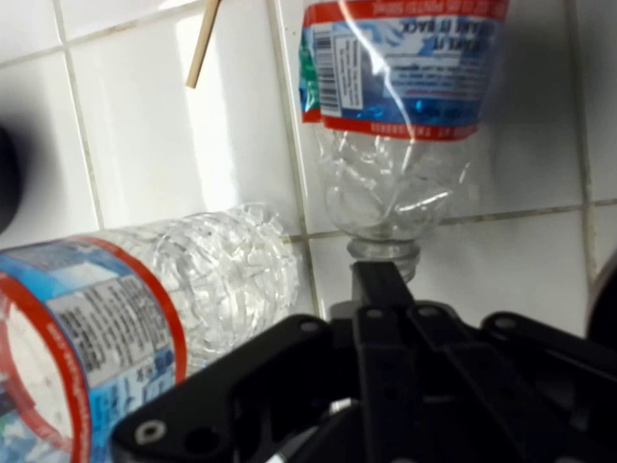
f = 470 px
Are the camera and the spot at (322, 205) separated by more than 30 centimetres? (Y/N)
N
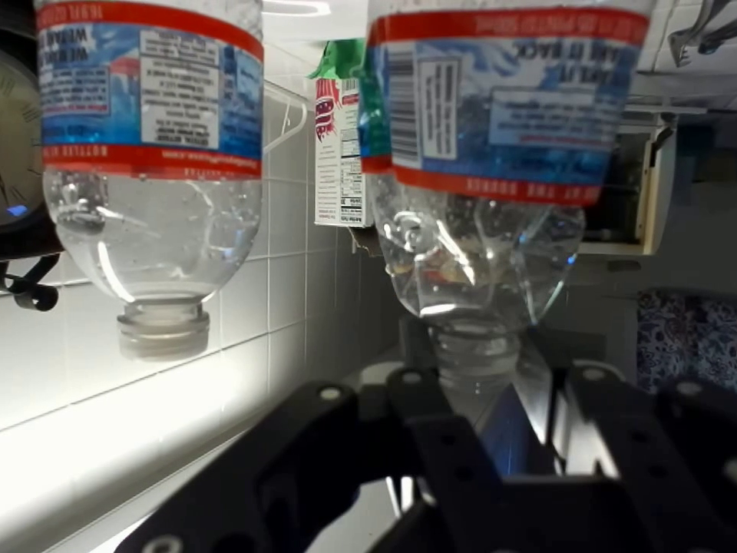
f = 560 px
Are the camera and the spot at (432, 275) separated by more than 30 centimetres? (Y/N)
N
